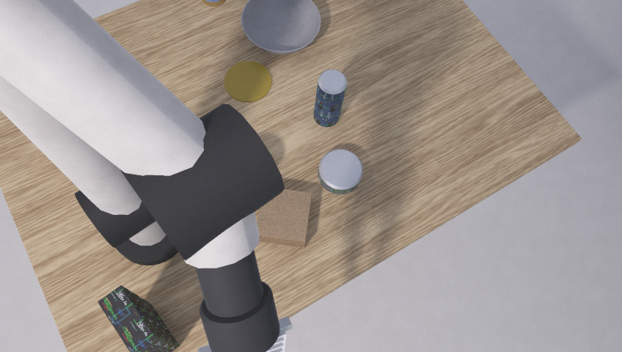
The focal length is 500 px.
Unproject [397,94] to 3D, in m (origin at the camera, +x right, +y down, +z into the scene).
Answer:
(0.182, -0.171, 1.054)

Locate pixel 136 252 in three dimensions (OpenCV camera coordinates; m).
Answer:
(-0.301, 0.132, 0.859)

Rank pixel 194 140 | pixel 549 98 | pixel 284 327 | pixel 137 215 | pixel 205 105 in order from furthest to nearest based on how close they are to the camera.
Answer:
pixel 549 98 > pixel 205 105 > pixel 137 215 > pixel 284 327 > pixel 194 140

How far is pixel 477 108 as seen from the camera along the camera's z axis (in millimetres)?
1054

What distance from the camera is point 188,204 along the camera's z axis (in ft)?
1.323

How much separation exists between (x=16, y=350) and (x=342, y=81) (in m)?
1.380

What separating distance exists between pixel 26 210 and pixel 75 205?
3.45 inches

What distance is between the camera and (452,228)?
1800 mm

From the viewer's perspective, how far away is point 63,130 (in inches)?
19.88

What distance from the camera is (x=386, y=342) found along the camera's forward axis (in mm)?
1635

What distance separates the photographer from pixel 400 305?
1.684 metres

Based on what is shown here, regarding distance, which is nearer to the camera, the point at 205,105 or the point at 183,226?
the point at 183,226

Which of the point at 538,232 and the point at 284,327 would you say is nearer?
the point at 284,327

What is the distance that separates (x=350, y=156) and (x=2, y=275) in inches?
52.79

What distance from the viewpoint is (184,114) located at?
0.410 meters

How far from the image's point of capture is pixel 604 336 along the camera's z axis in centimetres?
168.6

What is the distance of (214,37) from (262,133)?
256 mm
